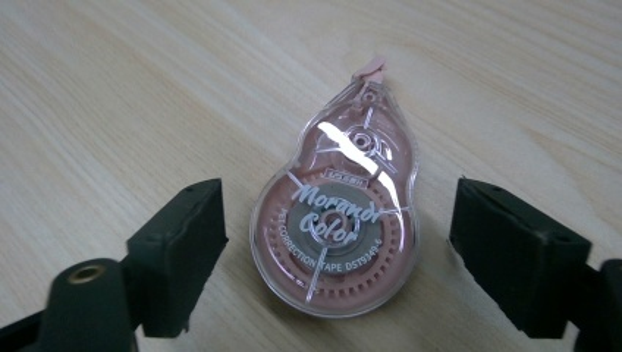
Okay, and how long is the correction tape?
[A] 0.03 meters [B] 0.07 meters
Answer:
B
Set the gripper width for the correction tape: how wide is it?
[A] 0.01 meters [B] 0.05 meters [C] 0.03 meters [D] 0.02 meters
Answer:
B
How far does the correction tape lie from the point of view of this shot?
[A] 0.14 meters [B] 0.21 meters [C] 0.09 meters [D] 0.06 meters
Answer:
C
